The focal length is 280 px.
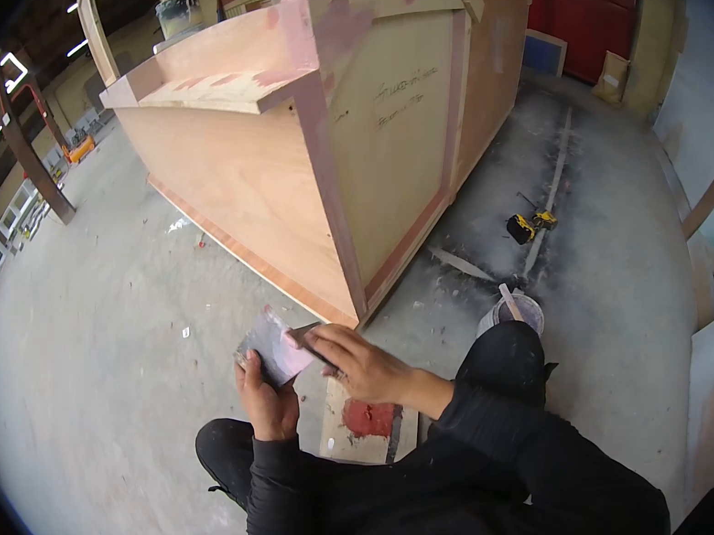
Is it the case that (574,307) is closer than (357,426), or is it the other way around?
(357,426)

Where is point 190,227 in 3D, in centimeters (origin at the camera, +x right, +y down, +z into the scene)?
(-89.4, -21.0, 131.3)

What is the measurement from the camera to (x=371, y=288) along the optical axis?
82.9 centimetres

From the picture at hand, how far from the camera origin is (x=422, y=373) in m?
0.376

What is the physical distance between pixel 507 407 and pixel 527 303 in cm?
49.6

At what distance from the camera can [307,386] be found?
83.7cm

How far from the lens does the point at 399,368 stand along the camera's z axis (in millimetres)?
378

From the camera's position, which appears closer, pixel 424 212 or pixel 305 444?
pixel 305 444

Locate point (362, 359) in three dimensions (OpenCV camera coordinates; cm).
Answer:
(0.6, 12.0, 35.6)

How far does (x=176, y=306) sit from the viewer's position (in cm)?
107.1

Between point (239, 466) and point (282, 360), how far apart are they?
0.223m

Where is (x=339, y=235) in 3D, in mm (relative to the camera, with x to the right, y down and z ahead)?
(-33, -60, 525)

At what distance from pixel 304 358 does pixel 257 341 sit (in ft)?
0.252

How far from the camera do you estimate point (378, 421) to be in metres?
0.745

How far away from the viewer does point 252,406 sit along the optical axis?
323 millimetres

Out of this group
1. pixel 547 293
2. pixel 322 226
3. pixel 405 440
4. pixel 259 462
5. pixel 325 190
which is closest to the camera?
pixel 259 462

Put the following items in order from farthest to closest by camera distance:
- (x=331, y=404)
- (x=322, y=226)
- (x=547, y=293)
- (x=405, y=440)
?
(x=547, y=293) > (x=331, y=404) > (x=405, y=440) > (x=322, y=226)

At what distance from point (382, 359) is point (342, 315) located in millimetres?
494

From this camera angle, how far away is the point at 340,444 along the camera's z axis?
71.9 cm

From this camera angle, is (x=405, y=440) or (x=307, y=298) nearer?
(x=405, y=440)

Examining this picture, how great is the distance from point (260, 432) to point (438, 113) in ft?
2.776

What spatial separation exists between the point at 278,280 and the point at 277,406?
0.663m

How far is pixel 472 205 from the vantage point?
3.732 feet
